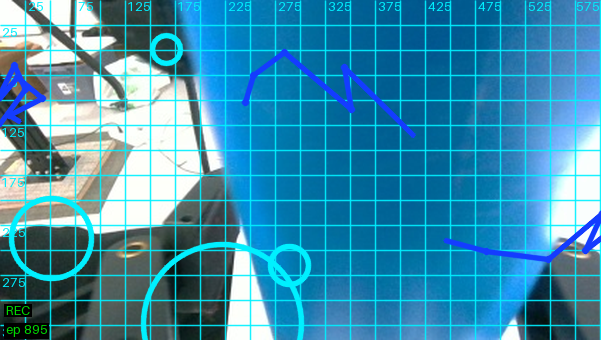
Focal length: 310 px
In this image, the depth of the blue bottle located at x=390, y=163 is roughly 0.04 m.
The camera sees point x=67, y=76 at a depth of 2.54 m.
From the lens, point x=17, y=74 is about 2.58 m away.
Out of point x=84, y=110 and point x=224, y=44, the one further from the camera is point x=84, y=110.
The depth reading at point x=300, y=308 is 0.06 m.
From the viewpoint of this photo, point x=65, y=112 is 2.51 m away.
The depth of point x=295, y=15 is 0.03 m.
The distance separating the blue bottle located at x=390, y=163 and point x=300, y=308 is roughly 0.04 m.
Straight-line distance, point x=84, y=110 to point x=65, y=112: 0.14 m.
